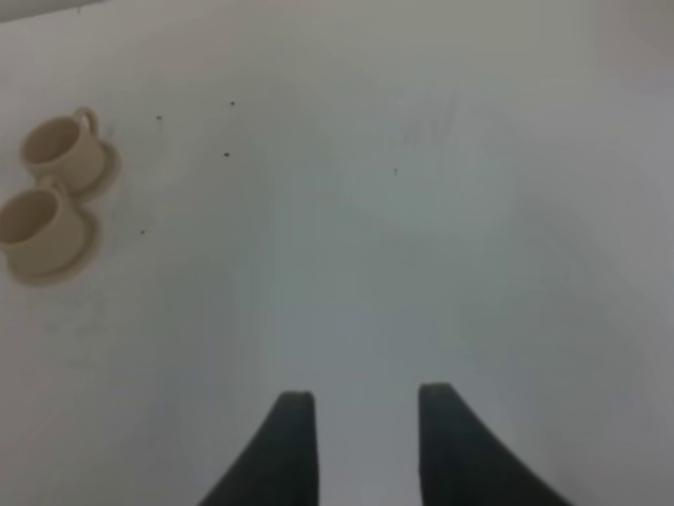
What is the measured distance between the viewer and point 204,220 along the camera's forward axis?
382 millimetres

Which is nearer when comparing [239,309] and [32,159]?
[239,309]

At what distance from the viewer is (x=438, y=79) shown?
0.411 metres

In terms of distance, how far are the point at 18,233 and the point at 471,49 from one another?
30.7cm

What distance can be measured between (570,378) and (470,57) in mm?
229

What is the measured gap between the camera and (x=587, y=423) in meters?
0.268

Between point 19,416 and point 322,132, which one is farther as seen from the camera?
point 322,132

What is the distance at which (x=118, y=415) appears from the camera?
31.6cm

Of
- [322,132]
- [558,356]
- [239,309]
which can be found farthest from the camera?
[322,132]

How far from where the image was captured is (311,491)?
108 mm

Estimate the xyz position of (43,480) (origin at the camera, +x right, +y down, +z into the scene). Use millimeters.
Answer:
(-138, 106, 305)

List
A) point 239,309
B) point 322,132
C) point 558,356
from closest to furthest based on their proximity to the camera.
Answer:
1. point 558,356
2. point 239,309
3. point 322,132

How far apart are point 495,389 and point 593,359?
1.77 inches

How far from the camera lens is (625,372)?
0.912ft

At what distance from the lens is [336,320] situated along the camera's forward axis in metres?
0.322

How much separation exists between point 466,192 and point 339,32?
182mm

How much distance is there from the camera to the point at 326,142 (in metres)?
0.399

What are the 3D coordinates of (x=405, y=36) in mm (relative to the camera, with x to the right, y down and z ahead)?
(50, -153, 443)

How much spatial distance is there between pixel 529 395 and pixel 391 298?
3.19 inches

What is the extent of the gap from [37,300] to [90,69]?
217mm

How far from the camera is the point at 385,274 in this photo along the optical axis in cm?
33.2

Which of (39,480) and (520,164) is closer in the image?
(39,480)

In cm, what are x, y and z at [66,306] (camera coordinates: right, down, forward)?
(-15.3, 2.8, 36.5)
